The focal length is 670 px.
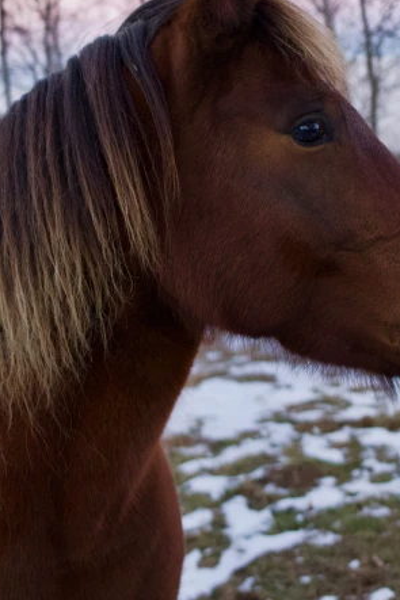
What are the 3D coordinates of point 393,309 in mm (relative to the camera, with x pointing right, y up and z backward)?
(421, -20, -1437)

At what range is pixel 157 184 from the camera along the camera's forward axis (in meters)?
1.52

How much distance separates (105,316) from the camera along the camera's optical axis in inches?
61.2

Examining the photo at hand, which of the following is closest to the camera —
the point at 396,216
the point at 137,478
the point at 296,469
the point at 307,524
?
the point at 396,216

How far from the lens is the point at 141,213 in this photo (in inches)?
58.5

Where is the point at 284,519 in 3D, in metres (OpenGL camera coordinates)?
(0.57, -1.48, -4.62)

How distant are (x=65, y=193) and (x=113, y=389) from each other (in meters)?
0.47

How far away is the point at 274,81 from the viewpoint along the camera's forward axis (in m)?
1.47

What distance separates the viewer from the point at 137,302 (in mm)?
1584

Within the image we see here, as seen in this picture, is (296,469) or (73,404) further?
(296,469)

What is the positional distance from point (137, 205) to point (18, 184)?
289 millimetres

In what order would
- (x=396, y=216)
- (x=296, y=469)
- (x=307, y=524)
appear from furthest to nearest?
1. (x=296, y=469)
2. (x=307, y=524)
3. (x=396, y=216)

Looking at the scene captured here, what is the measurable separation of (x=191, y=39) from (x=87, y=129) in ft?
1.02

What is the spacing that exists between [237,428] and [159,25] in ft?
17.2

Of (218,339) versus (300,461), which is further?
(300,461)

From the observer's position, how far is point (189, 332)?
1.64m

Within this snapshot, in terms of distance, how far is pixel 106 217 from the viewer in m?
1.50

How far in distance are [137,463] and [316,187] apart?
81cm

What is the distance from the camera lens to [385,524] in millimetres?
4385

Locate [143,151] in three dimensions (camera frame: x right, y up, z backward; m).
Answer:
(-0.13, 0.34, -1.52)

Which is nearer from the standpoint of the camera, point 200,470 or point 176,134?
point 176,134

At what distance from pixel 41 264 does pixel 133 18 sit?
71 cm

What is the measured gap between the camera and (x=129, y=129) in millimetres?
1498
